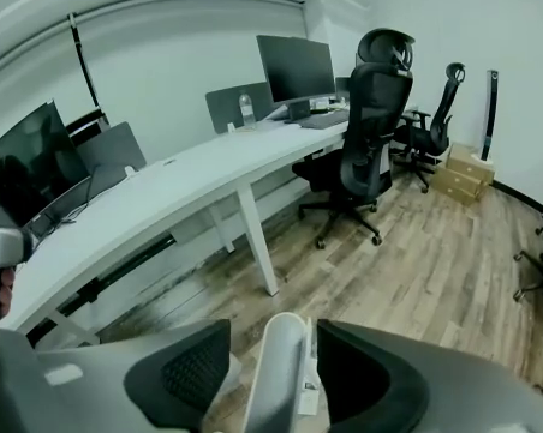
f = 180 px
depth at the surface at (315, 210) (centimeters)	153.5
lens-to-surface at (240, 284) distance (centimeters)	107.0
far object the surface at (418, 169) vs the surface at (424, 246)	surface at (418, 169)
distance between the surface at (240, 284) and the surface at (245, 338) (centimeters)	34.2
